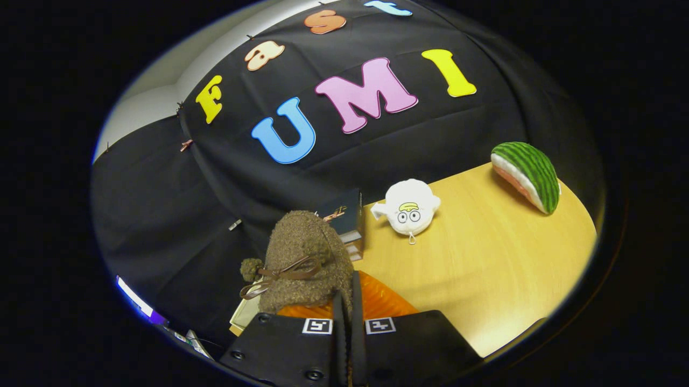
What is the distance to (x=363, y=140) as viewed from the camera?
2.301 feet

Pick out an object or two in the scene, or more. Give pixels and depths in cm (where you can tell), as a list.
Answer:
- thin brown ribbon bow (282, 274)
- plush watermelon slice (529, 174)
- light wooden tabletop (484, 269): 24.7 cm
- white plush toy (407, 208): 43.8 cm

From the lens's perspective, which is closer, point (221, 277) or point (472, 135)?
point (472, 135)

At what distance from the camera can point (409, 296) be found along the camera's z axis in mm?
298

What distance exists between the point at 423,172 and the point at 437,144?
0.161 m

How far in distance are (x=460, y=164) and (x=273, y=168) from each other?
90.2cm

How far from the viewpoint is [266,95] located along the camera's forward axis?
2.032 ft

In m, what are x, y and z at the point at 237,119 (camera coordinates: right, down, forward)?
(-0.581, -0.489, 0.692)

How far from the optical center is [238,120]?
694mm

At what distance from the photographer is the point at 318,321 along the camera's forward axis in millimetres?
66

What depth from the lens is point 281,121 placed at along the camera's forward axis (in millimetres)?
692

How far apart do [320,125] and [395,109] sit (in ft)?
1.067

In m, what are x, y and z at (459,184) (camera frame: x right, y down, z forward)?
(0.380, -0.063, 0.522)

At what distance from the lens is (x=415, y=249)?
16.17 inches

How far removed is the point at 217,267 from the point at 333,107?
112.9 cm

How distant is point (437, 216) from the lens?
463mm

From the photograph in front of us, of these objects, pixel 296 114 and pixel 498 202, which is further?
pixel 296 114

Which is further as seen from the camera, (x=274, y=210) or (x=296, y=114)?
(x=274, y=210)
